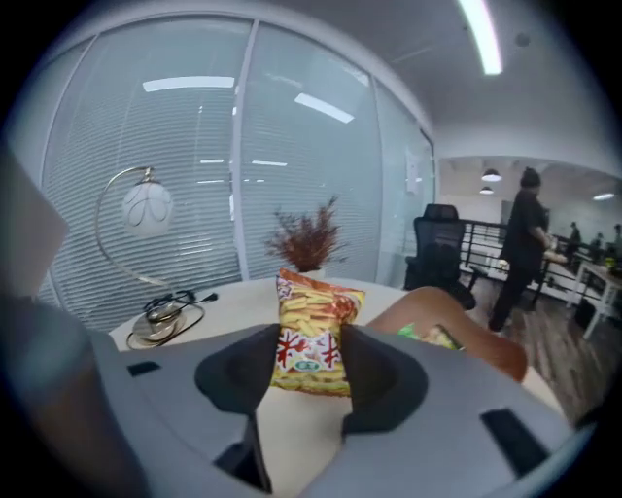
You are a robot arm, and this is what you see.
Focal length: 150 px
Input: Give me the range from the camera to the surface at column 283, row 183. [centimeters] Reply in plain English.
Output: That's 66.1 centimeters.
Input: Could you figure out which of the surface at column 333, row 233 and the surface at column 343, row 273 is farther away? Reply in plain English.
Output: The surface at column 343, row 273 is farther.
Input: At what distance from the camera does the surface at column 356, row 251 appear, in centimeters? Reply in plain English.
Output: Approximately 104.6 centimeters.
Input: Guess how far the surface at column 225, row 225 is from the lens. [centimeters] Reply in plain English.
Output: Approximately 57.4 centimeters.
